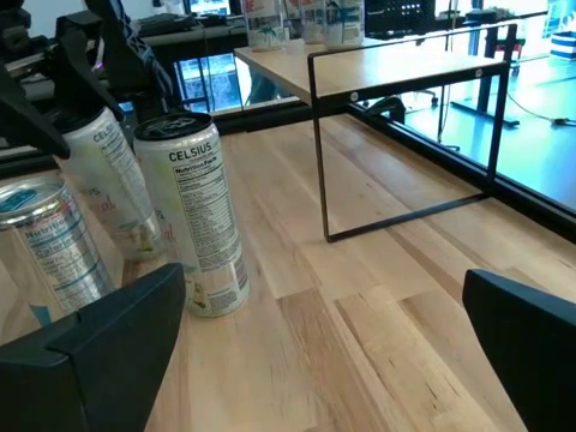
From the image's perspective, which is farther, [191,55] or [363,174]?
[191,55]

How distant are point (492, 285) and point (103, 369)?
0.09 m

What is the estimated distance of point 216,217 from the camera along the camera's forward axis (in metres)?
0.28

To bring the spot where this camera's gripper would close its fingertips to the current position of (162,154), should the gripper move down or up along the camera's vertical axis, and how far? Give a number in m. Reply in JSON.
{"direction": "up", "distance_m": 0.058}

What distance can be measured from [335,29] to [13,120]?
39.9 cm

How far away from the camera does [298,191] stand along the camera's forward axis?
506mm

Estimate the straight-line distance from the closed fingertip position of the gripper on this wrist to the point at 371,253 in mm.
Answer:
275

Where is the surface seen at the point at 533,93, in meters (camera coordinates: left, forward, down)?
(-2.254, 3.504, -1.130)

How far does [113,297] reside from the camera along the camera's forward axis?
80mm

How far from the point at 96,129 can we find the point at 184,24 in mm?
893

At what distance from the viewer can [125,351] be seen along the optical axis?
72 millimetres

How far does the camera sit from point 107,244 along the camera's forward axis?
0.44 meters

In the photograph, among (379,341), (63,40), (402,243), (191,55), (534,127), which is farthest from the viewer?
(534,127)

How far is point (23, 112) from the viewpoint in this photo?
0.929ft

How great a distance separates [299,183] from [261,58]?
0.18 metres

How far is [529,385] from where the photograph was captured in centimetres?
8.3

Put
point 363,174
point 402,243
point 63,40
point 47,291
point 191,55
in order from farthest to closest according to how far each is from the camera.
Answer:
point 191,55 → point 363,174 → point 402,243 → point 63,40 → point 47,291

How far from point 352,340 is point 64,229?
20.8 cm

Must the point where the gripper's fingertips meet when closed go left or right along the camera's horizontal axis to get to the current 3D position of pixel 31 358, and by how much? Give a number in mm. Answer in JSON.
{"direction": "left", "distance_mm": 50}

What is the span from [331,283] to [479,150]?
2669 mm

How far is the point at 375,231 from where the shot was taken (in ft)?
1.33

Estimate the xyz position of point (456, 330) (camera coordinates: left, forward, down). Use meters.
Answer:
(-0.124, 0.283, 0.084)

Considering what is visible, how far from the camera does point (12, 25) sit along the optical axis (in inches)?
11.96

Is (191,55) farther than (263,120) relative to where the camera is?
Yes

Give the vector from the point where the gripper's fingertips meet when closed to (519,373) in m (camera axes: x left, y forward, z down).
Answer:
(-0.040, -0.022, 0.017)

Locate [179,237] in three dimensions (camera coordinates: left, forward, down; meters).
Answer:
(0.077, 0.278, 0.015)
